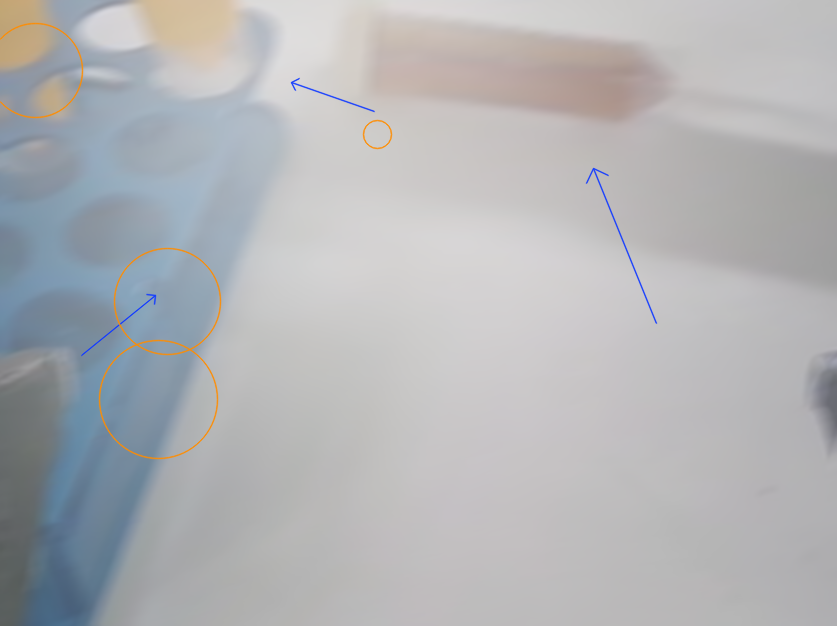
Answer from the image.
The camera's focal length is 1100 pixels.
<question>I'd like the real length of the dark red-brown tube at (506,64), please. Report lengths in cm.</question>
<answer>The estimated length of the dark red-brown tube at (506,64) is 11.1 cm.</answer>
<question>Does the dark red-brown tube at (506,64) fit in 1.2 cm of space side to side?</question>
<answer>No.</answer>
